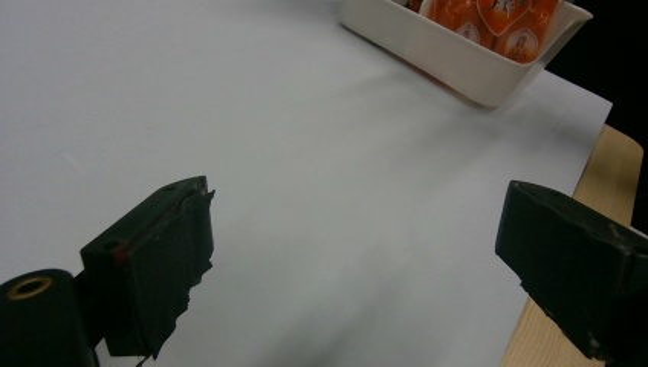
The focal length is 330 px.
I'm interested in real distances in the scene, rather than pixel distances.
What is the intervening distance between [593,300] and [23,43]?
33.8 centimetres

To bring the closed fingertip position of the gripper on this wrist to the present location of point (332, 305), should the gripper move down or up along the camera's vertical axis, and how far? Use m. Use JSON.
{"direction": "down", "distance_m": 0.050}

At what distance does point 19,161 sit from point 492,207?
284mm

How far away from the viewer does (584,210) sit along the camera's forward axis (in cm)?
7.5

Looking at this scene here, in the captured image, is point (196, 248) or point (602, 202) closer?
point (196, 248)

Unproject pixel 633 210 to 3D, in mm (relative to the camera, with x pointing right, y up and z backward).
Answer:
(289, -24, -307)

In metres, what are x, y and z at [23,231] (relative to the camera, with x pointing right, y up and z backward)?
(-0.132, -0.021, -0.145)

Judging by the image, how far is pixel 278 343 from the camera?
0.14m

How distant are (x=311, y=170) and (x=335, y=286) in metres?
0.08

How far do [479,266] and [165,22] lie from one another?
328 mm

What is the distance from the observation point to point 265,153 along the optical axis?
216 millimetres

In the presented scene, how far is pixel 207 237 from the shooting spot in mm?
86

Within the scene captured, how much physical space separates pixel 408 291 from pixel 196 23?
0.30m

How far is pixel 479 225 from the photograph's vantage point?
0.22 meters

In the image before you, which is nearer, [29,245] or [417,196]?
[29,245]

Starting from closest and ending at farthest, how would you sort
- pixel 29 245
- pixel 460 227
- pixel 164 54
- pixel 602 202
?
pixel 29 245, pixel 460 227, pixel 164 54, pixel 602 202

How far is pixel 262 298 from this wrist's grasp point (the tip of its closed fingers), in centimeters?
6.9

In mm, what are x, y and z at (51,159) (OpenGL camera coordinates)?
(-144, 13, -174)

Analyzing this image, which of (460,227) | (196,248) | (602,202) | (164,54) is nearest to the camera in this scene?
(196,248)

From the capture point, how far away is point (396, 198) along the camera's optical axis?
8.52 inches

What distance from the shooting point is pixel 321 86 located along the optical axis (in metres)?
0.29

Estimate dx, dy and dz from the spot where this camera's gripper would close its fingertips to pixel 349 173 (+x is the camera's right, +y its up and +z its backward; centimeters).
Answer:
(0.7, 1.4, -10.8)

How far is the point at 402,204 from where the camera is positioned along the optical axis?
0.702 feet

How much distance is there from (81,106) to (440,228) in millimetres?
237

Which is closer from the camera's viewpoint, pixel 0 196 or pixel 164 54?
pixel 0 196

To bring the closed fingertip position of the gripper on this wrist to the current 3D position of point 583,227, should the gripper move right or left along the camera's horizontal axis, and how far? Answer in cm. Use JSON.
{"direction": "right", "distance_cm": 4.4}

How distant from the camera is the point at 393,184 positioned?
22.5 cm
